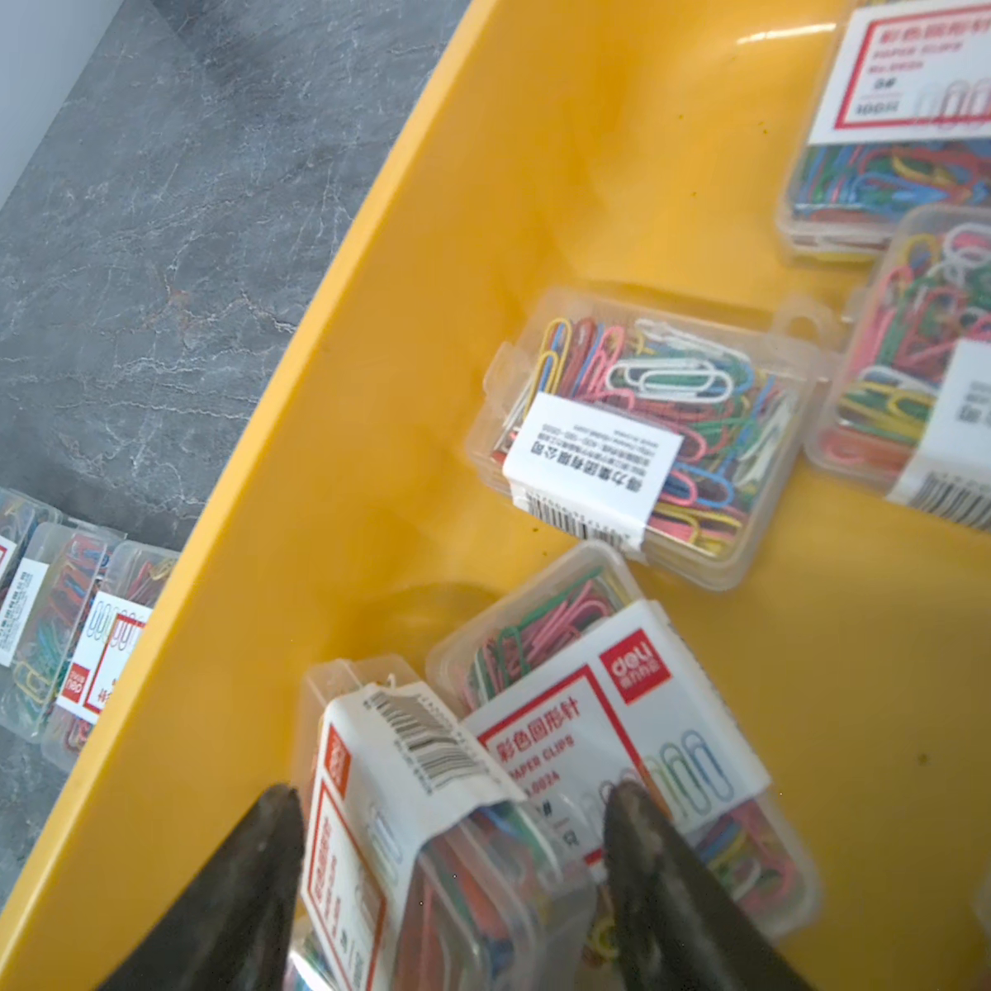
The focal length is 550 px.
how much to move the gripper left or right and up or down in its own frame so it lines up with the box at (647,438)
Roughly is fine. 4 centimeters to the right, 4 centimeters up
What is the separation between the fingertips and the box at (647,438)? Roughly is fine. ~8 centimeters
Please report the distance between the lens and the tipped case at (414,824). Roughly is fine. ~9 centimeters
